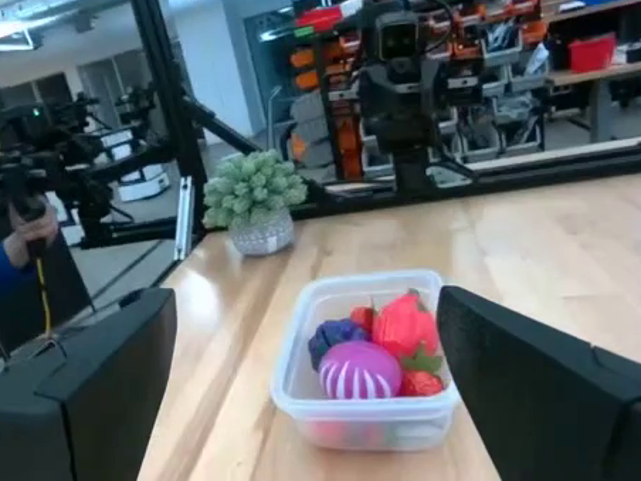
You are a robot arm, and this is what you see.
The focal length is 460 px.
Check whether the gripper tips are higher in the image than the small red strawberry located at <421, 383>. Yes.
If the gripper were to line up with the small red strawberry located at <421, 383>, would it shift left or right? Right, no doubt.
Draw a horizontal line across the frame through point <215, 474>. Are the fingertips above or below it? The fingertips appear above point <215, 474> in the frame.
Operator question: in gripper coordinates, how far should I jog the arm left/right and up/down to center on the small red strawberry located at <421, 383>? It's 98 mm to the right and 153 mm down.
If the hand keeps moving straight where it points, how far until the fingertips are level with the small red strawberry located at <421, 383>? It's 159 mm.
